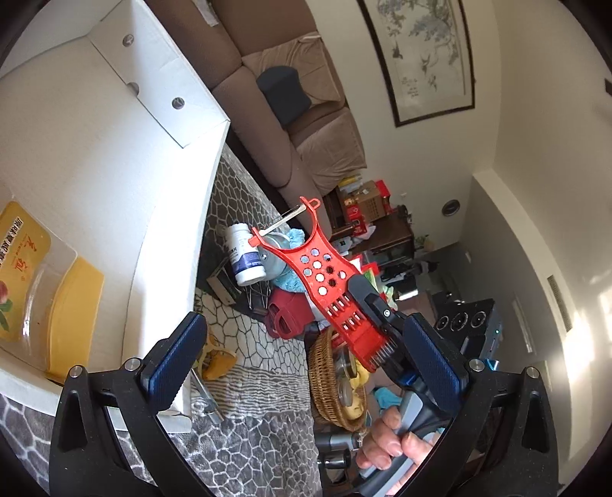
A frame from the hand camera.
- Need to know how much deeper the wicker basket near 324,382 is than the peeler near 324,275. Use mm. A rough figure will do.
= 312
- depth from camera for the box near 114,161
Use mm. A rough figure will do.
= 205
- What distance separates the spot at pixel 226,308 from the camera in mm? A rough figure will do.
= 356
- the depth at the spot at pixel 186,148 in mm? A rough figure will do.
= 335
